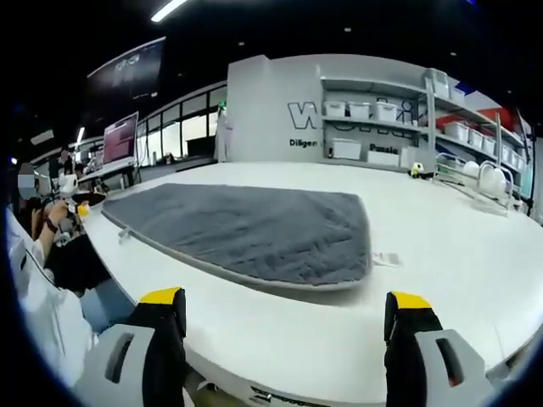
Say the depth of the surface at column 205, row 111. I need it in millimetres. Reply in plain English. The depth of the surface at column 205, row 111 is 3521 mm.
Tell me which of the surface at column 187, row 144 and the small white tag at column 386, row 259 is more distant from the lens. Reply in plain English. Checking the surface at column 187, row 144 against the small white tag at column 386, row 259, the farther from the camera turns out to be the surface at column 187, row 144.
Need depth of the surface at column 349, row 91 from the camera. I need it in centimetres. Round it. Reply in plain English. Seen from the camera, the surface at column 349, row 91 lies at a depth of 217 cm.
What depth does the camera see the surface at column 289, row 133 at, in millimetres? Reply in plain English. Measured from the camera, the surface at column 289, row 133 is 2730 mm away.
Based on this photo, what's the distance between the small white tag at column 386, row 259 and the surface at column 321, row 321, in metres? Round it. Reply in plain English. Between the small white tag at column 386, row 259 and the surface at column 321, row 321, the distance is 0.12 m.
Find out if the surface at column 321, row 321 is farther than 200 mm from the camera No
